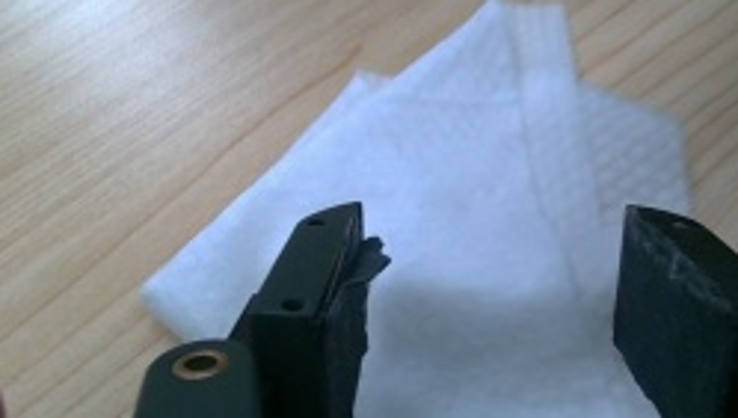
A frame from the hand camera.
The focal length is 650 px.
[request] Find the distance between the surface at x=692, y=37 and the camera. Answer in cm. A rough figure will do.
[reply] 16 cm
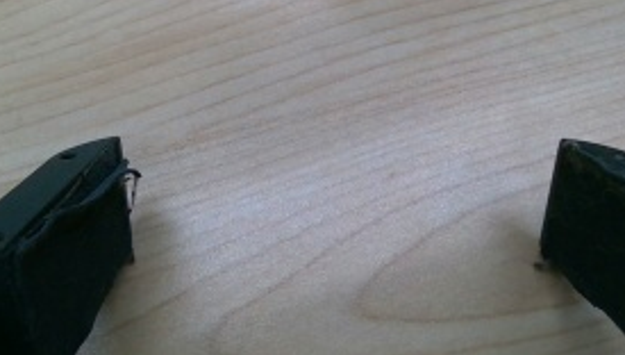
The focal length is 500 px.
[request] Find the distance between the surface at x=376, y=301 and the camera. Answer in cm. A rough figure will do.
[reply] 10 cm
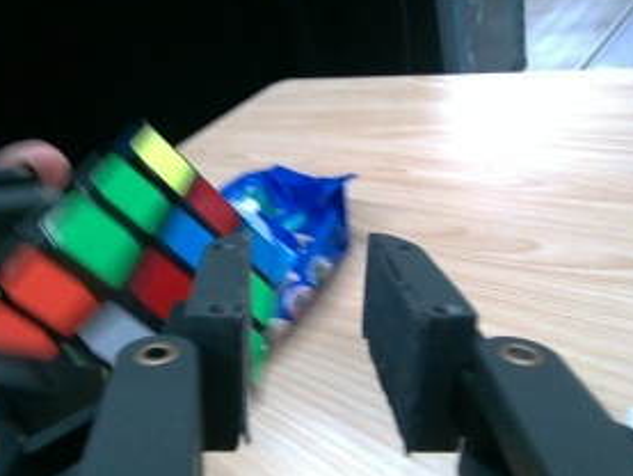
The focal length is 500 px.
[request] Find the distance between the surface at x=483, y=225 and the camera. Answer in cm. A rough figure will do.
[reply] 32 cm
